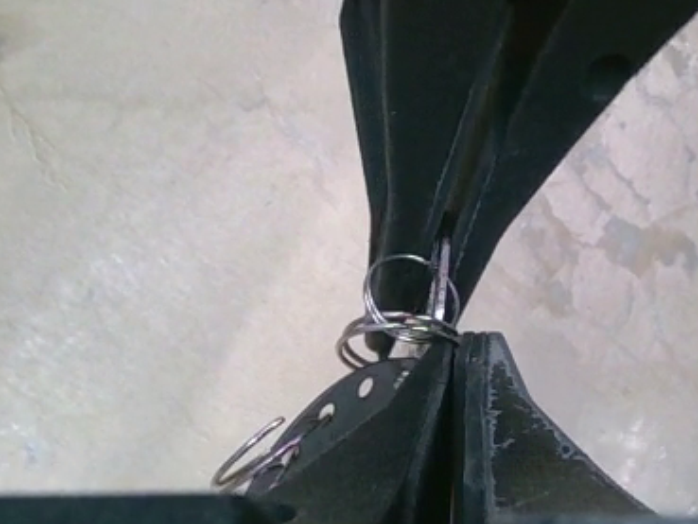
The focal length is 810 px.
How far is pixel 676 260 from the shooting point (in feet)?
1.135

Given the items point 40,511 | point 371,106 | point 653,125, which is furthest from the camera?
point 653,125

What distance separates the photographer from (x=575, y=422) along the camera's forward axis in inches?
12.03

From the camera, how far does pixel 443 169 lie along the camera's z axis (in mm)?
137

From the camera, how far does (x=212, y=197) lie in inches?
13.04

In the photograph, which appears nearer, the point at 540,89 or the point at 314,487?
the point at 314,487

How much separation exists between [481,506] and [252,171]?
275mm

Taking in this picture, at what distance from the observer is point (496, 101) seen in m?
0.129

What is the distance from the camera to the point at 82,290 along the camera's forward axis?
12.11 inches

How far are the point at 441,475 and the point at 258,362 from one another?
20.9cm

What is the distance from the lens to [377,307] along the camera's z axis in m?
0.159

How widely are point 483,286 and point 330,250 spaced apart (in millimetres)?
63

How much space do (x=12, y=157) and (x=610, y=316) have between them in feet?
0.786

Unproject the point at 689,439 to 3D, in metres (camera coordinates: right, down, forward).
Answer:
(0.134, 0.071, 0.307)

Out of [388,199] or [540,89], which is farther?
[388,199]

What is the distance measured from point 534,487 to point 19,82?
0.315 meters

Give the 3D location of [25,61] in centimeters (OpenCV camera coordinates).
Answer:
(-12.6, -8.1, 35.0)

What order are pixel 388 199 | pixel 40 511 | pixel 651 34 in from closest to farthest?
1. pixel 40 511
2. pixel 651 34
3. pixel 388 199

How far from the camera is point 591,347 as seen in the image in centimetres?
32.1

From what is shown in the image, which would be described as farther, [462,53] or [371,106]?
[371,106]

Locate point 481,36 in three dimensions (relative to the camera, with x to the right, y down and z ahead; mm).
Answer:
(20, -33, 117)

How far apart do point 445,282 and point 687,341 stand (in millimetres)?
217

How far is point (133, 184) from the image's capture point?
330mm
